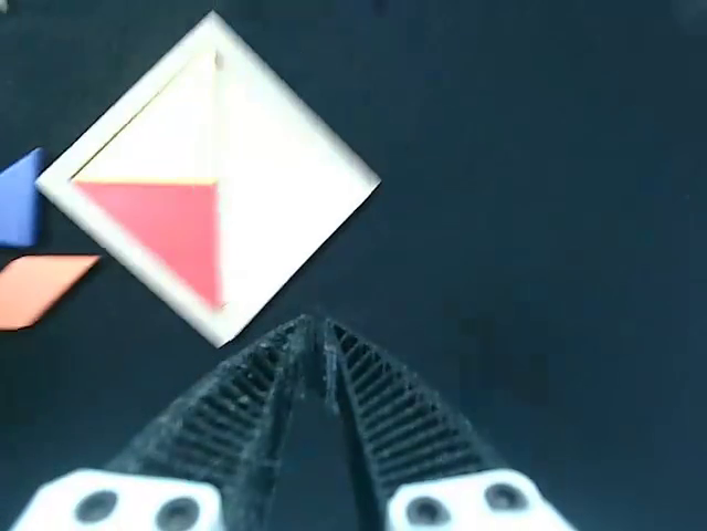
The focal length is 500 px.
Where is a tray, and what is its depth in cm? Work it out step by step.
Location: (333, 166)
Edges: (122, 96), (296, 271)
Apparent span = √((296 - 122)² + (271 - 96)²) = 247 px
Actual span ≈ 12.2 cm
Depth = focal length × actual span / apparent span = 500 × 12.2 / 247 = 24.7 cm
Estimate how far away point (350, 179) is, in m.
0.27
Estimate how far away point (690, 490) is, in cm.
34.6
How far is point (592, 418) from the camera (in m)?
0.32
